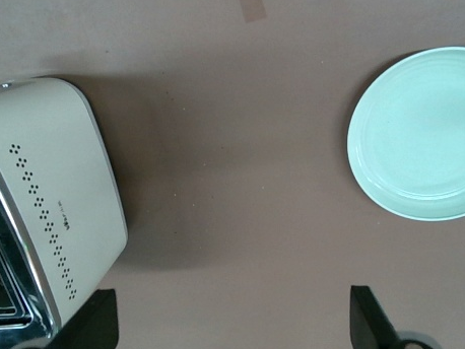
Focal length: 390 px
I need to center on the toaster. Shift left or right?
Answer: Left
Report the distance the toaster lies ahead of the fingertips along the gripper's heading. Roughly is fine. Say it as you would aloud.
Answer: Seventeen centimetres
